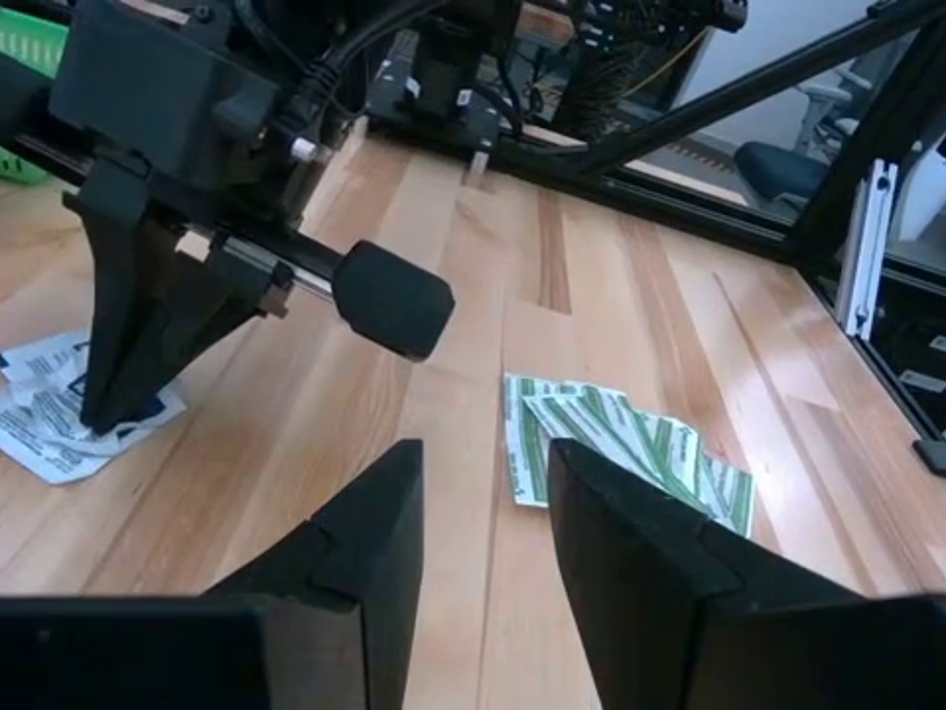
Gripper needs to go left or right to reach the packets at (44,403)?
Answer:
Left.
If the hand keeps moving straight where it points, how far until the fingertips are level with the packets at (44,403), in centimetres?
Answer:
11.5 centimetres.
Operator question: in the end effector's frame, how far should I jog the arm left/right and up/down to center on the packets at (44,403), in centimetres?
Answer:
15.2 centimetres left and 3.8 centimetres down.
